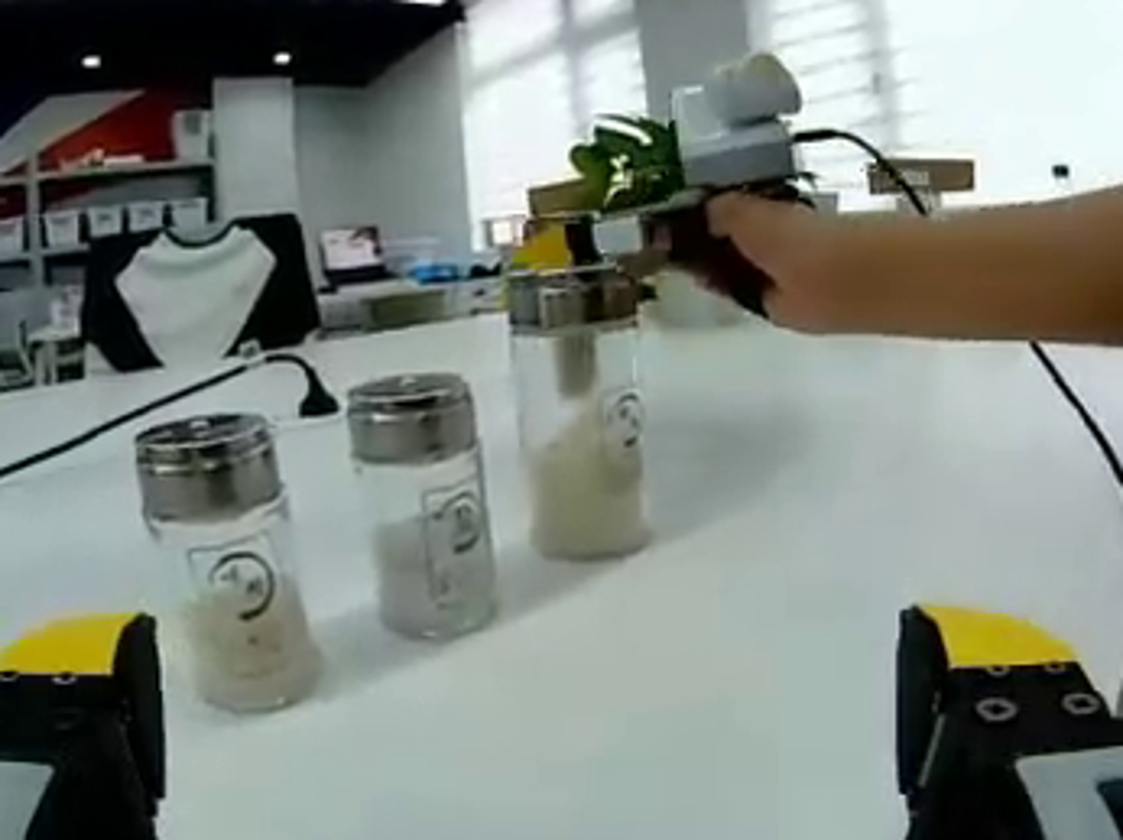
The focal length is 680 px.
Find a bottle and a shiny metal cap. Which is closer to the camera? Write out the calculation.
Bottle: at (407, 423), depth ≈ 21.4 cm
Shiny metal cap: at (206, 465), depth ≈ 16.9 cm
Depths: 16.9 < 21.4
Closer: shiny metal cap
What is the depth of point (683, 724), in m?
0.160
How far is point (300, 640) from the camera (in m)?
0.183
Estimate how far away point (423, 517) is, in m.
0.214
